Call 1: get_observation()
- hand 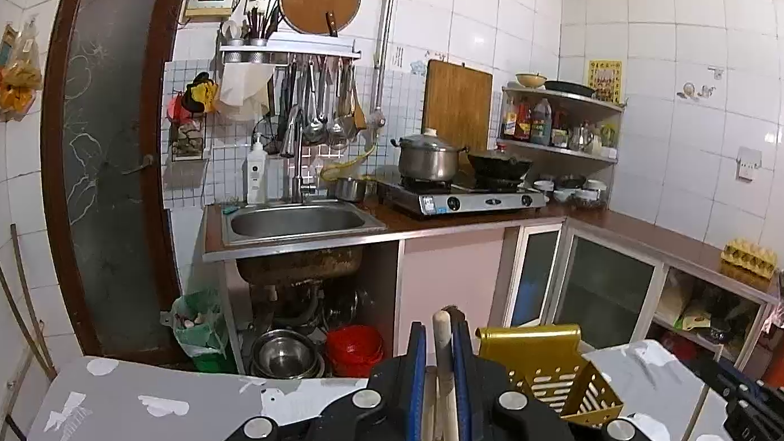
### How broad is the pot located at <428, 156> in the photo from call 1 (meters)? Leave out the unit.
0.23

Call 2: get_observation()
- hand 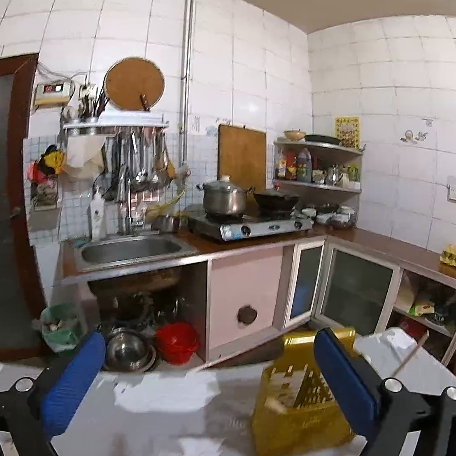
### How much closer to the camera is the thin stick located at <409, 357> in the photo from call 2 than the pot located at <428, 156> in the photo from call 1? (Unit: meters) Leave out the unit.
0.89

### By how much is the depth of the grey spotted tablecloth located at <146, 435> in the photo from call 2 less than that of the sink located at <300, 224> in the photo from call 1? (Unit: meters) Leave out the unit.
0.80

